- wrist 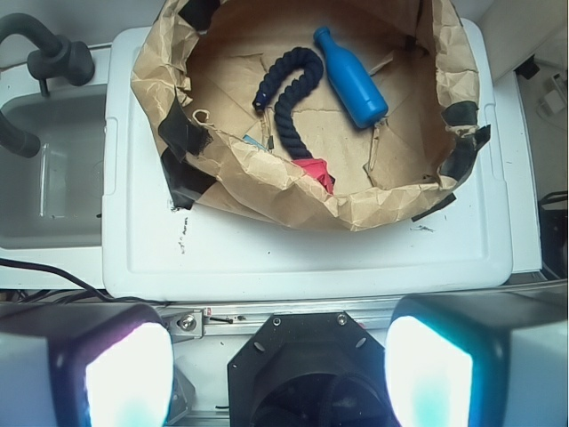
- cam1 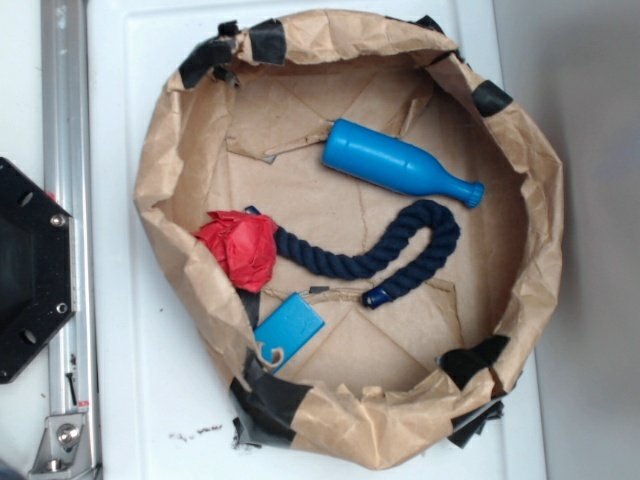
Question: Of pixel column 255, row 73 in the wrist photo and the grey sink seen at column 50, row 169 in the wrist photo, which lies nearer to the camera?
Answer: That would be pixel column 255, row 73 in the wrist photo.

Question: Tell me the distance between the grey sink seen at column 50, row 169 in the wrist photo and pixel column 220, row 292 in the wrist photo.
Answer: About 0.275 metres apart.

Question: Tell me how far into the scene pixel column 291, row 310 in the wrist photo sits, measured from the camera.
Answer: The camera is 0.280 metres from pixel column 291, row 310 in the wrist photo.

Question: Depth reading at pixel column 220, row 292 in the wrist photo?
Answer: It's 0.281 metres away.

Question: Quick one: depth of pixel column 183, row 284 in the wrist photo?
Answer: About 0.283 metres from the camera.

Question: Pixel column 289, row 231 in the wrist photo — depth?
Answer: It's 0.286 metres away.

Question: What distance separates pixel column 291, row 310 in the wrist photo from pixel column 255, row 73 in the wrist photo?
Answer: Around 0.238 metres.

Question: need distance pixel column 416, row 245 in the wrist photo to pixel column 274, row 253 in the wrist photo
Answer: 0.139 metres

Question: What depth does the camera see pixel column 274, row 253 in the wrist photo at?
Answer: I'd estimate 0.285 metres.

